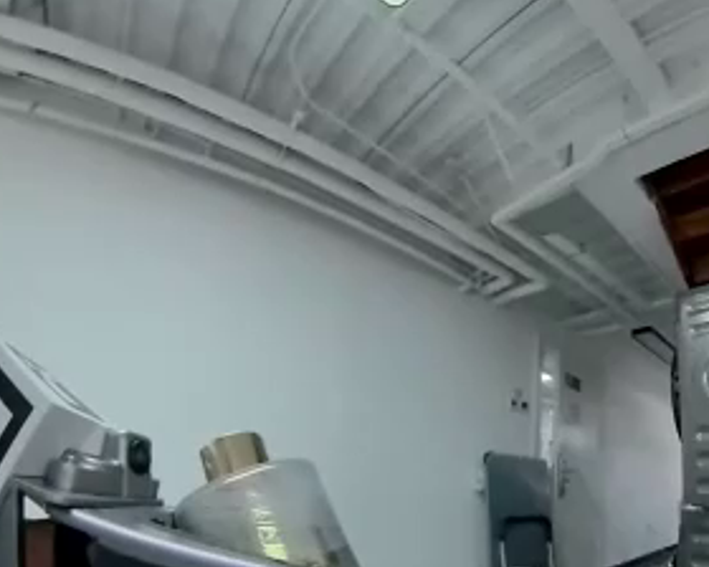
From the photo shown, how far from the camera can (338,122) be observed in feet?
6.667

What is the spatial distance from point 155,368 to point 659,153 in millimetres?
2346

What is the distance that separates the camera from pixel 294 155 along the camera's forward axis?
194.0 centimetres

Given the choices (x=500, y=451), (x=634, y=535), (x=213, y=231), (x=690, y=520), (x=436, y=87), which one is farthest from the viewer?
(x=634, y=535)

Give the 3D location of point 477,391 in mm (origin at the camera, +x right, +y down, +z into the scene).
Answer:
(778, 691, 2344)

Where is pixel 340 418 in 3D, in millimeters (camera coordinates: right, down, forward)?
(-94, 666, 1899)

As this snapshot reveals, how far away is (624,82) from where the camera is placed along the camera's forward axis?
1.379 m

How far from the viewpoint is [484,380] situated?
2.395m

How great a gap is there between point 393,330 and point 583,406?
1850 mm

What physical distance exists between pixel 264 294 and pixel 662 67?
81.20 inches

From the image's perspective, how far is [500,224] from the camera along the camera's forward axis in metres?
2.006

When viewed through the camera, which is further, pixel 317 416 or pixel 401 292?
pixel 401 292

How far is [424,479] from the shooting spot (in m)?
1.938

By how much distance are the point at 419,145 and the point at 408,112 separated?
0.709 ft

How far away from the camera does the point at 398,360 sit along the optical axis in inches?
85.53

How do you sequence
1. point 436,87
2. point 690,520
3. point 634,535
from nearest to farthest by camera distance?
point 690,520, point 436,87, point 634,535

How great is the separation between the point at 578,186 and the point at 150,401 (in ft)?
7.065

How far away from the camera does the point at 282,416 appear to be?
179.4cm

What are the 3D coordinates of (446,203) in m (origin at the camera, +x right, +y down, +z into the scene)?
(0.560, -0.522, 2.454)

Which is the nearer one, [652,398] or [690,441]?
[690,441]

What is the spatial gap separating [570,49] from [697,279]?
4.465ft

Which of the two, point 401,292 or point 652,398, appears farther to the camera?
point 652,398

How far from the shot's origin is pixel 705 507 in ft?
2.333
